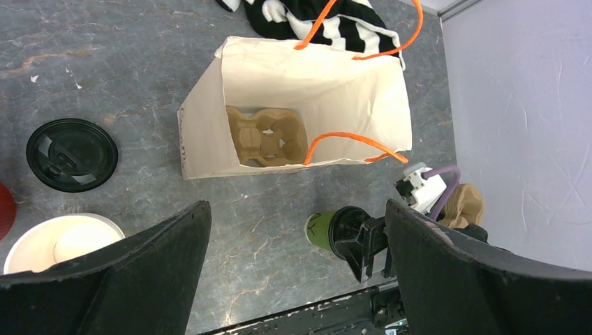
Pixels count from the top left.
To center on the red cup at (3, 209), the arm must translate left.
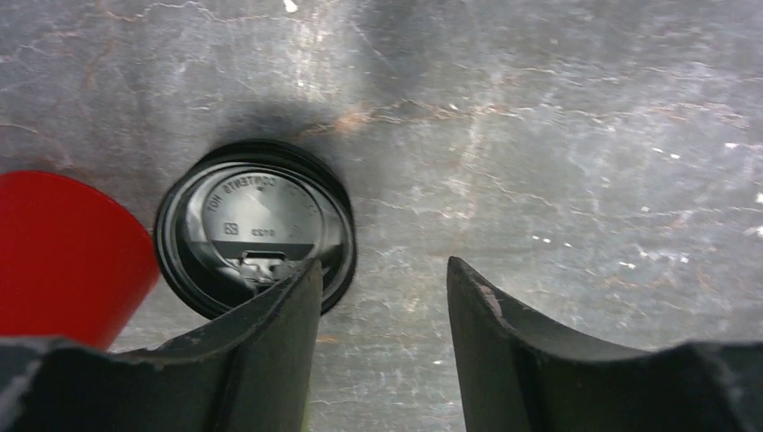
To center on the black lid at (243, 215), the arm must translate left.
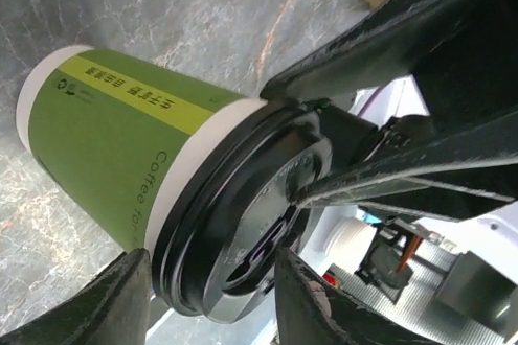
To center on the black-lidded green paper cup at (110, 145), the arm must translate left.
